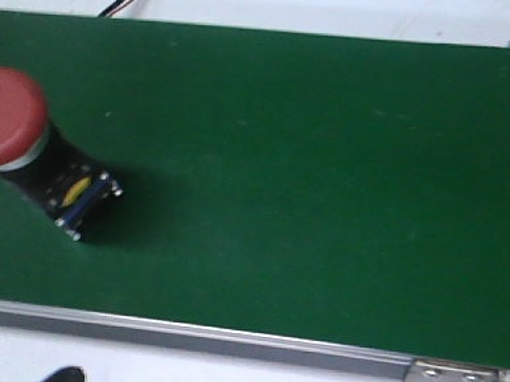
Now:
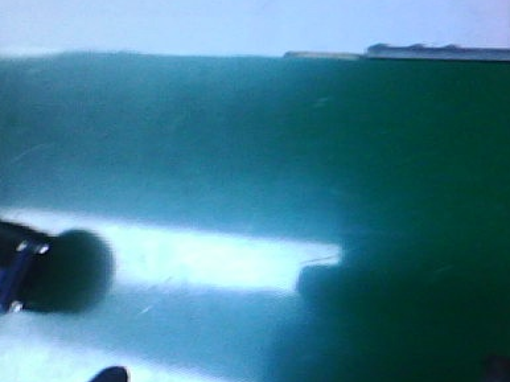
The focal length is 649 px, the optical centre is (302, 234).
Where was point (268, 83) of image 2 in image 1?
[422, 62]
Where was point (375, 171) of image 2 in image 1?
out of view
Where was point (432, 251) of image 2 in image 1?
out of view
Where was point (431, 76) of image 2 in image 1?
out of view
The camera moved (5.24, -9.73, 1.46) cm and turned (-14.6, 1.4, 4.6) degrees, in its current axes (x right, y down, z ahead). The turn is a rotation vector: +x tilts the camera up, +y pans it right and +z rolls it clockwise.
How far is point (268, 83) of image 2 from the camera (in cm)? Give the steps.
Match in image 1: (422, 62)
Lens distortion: small
Without the rotation = (422, 62) rotated by (14.6, -1.4, -4.6) degrees = (395, -141)
Parallax in y = -141 − 83 = -224 px
Pixels from centre = -141 − 234 = -375 px
Depth = (focal length × move down − pixels from centre × move ahead) / parallax = (649 × (-9.73) − (-375) × 1.46) / (-224) = (-6314.77 − (-547.5)) / (-224) = -5767.27 / (-224) = 25.7 cm
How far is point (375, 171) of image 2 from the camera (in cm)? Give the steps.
Match in image 1: out of view, so can't triangulate
Estimated depth ≈ 25.4 cm
